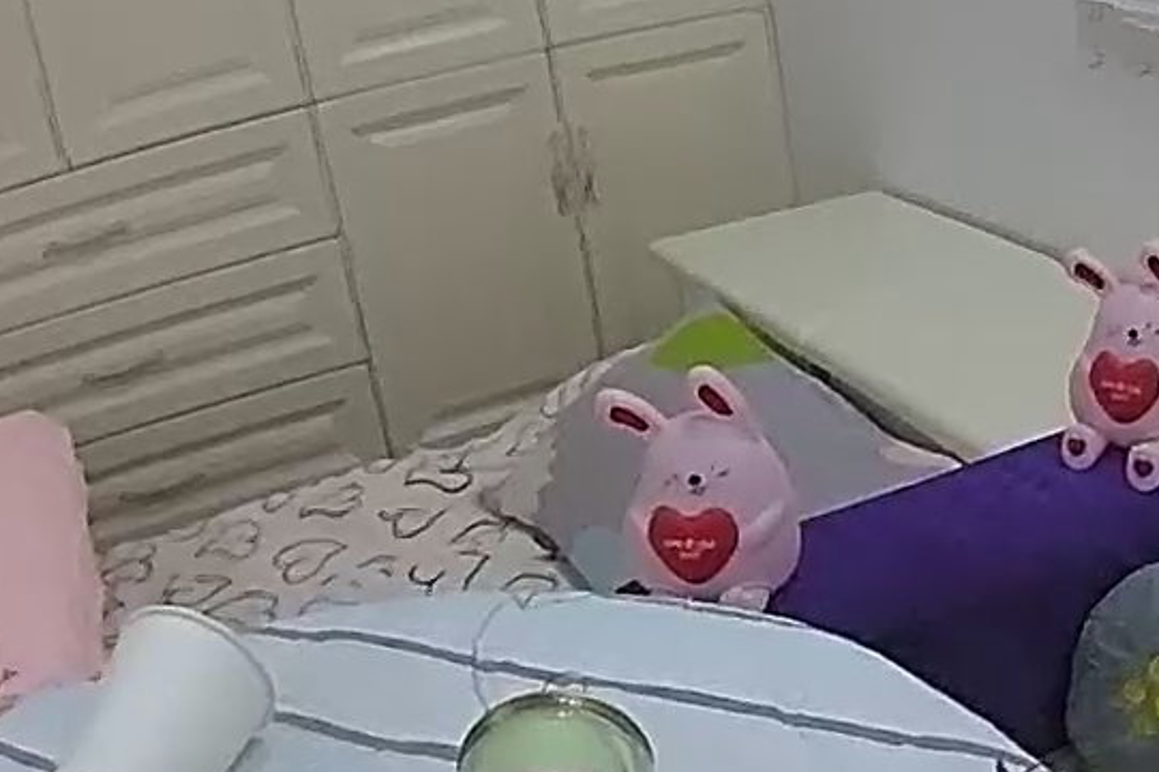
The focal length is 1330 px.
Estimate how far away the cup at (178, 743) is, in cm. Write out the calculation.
Physical size ≈ 6.0 cm
Edge pixels: (90, 703), (230, 768)
Size in the image = √((230 - 90)² + (768 - 703)²) = 154 px
Distance = focal length · physical size / size in the image = 1330 · 6.0 / 154 = 51.8 cm
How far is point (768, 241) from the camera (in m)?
1.820
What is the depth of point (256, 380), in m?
2.141
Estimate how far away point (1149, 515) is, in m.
0.853
